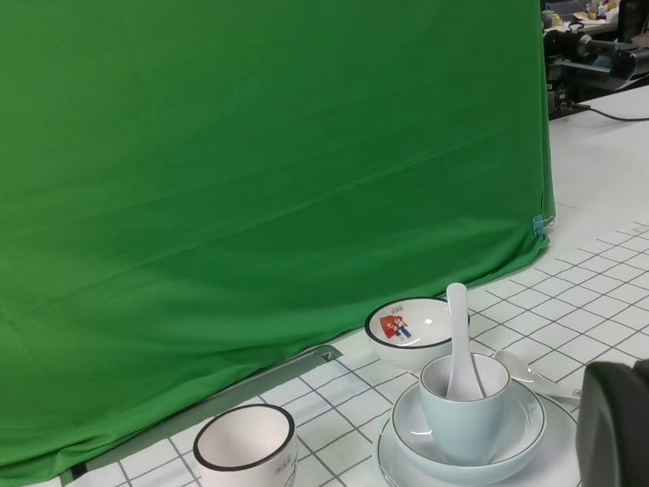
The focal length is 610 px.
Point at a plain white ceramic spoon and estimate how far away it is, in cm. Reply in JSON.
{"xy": [466, 387], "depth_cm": 52.0}
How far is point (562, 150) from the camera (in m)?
1.44
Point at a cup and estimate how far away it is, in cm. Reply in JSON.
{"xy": [246, 440], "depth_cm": 48.8}
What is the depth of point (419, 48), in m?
0.72
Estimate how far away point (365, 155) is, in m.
0.71
